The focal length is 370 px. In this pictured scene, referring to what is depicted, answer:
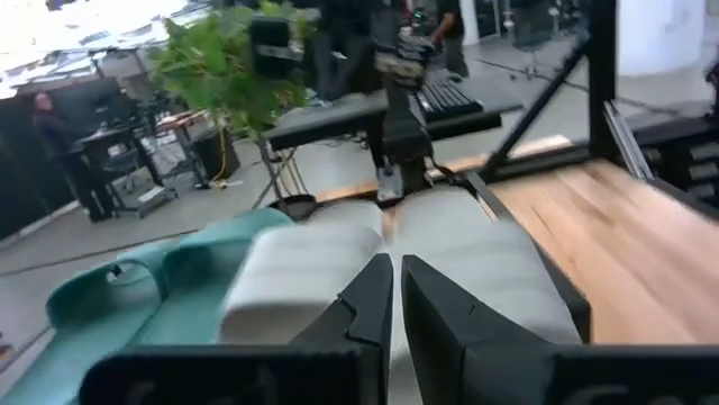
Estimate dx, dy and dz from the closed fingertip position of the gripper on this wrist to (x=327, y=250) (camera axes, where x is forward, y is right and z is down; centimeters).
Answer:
(20.1, -4.0, 1.8)

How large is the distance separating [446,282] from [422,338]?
14 millimetres

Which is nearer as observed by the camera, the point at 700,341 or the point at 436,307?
the point at 436,307

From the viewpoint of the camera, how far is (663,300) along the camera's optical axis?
396 millimetres

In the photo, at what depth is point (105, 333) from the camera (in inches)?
14.56

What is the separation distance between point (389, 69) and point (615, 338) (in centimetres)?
36.4

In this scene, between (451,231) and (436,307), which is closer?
(436,307)

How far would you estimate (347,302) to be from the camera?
0.242 ft

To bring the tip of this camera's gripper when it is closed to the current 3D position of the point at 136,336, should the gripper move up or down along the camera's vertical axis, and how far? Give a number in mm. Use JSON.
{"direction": "down", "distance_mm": 108}

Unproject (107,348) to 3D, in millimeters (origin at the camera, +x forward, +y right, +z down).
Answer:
(351, -249, 138)

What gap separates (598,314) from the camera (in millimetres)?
404

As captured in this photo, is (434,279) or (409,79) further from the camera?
(409,79)

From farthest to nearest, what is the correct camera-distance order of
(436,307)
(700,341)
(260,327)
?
(700,341)
(260,327)
(436,307)

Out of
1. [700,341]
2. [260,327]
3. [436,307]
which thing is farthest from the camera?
[700,341]

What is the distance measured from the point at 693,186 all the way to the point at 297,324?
905mm

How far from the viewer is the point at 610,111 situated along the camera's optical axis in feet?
2.21

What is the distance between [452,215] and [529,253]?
0.09 metres

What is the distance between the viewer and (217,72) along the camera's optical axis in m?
0.46

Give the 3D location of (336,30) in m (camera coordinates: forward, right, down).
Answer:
(0.373, -0.027, -0.180)

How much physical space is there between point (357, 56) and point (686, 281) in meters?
0.45

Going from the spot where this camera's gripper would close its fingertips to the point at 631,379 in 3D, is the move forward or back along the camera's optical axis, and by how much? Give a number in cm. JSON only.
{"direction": "back", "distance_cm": 7.4}

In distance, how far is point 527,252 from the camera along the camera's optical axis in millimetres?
258

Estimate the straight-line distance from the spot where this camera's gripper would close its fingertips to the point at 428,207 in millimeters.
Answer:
255

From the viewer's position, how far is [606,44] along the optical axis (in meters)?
0.62

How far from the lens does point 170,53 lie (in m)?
0.47

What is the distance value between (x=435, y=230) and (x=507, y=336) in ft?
0.84

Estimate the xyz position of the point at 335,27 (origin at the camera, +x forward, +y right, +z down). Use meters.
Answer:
(0.374, -0.029, -0.184)
